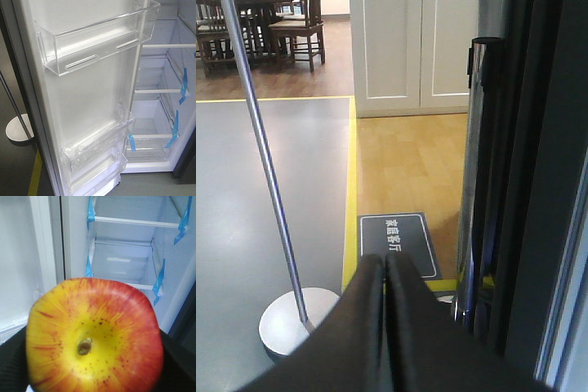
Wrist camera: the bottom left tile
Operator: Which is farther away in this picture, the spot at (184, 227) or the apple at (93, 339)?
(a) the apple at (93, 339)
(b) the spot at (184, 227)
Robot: b
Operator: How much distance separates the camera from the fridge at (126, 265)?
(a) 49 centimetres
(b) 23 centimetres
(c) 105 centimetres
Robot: c
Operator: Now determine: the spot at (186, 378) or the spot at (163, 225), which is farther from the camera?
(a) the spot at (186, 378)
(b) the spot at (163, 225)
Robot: b
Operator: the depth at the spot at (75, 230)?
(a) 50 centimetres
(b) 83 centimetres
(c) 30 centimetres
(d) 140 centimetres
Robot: a
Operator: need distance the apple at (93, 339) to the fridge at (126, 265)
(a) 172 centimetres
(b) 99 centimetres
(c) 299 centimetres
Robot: b
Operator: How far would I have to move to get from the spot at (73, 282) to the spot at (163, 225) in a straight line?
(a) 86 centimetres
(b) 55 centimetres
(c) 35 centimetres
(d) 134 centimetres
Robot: b
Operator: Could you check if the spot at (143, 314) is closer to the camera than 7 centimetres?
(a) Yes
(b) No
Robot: b
